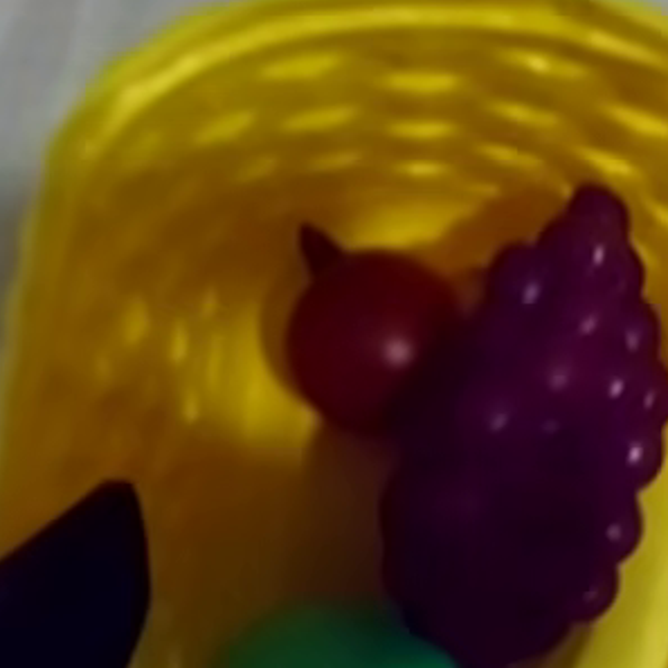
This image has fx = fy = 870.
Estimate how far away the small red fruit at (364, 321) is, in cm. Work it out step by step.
Physical span: about 5.2 cm
Opposite edges: (333, 423), (387, 252)
Span in the image = sqrt((387 - 333)^2 + (423 - 252)^2) = 179 px
Depth = focal length * physical span / span in the image = 870 * 5.2 / 179 = 25.3 cm
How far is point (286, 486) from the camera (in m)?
0.253
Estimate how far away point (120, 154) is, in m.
0.183
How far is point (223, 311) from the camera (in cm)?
24.6
